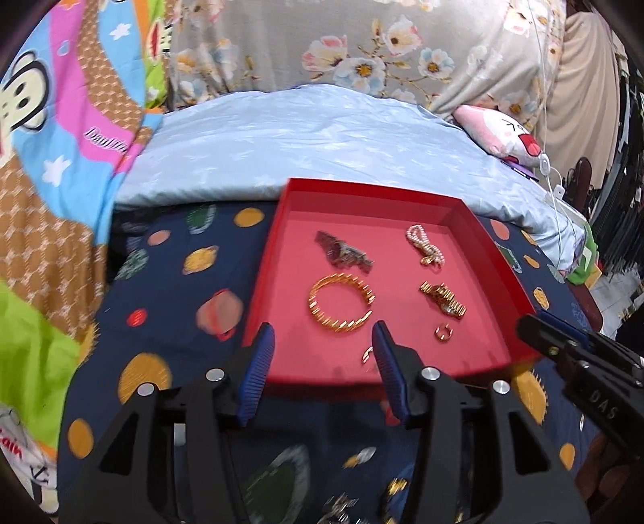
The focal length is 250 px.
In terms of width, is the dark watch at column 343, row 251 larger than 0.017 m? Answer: yes
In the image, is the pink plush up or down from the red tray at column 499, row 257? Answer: up
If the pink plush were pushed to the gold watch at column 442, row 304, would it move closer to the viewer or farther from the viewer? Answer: closer
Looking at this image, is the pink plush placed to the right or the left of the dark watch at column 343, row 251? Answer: right
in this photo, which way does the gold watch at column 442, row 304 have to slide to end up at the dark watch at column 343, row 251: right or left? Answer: left
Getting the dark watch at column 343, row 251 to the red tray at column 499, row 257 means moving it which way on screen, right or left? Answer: right
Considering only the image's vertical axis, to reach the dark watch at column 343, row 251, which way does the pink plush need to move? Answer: down
